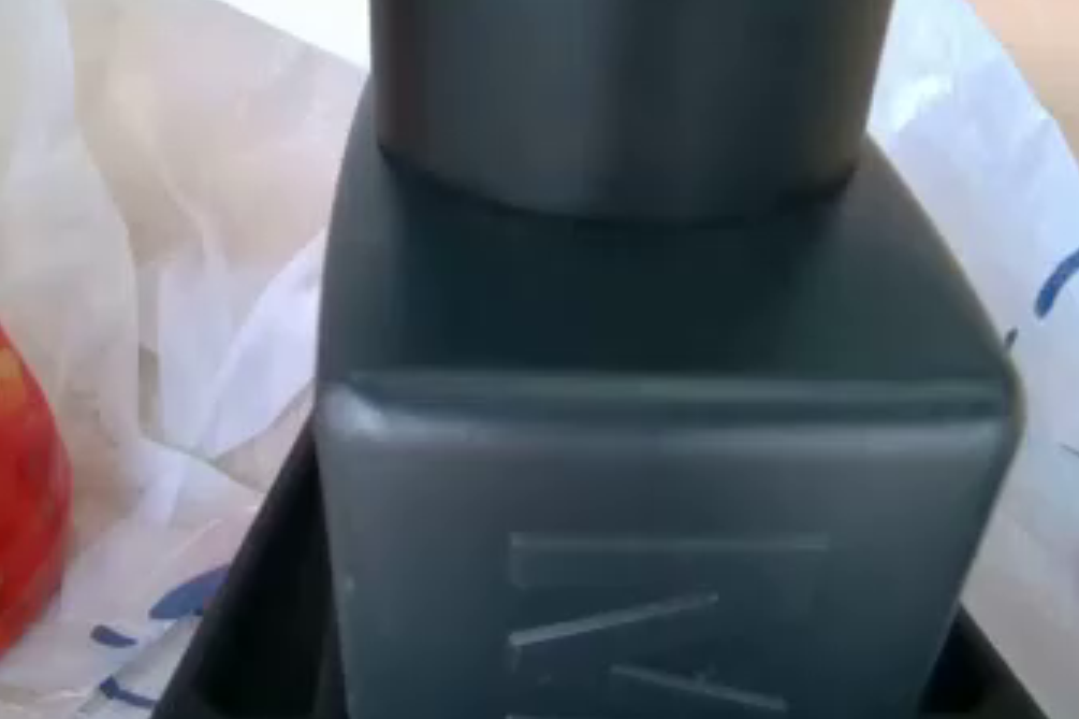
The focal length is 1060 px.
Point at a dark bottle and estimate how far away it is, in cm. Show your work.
Location: (668, 420)
Opposite edges: (320, 377), (1012, 377)
Apparent size = 1012 - 320 = 692 px
Actual size ~ 3.4 cm
Distance from the camera = focal length * actual size / apparent size = 1060 * 3.4 / 692 = 5.2 cm
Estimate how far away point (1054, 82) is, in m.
0.28
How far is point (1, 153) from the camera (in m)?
0.21
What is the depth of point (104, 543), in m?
0.17
